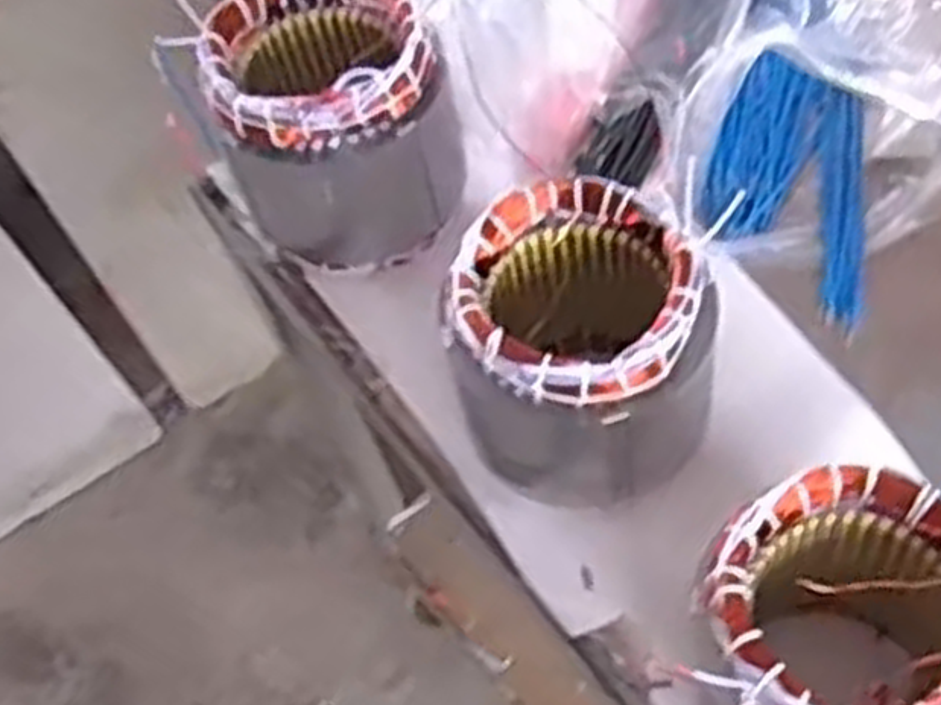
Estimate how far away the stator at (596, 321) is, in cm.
71.3
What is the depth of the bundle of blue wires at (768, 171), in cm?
88.6
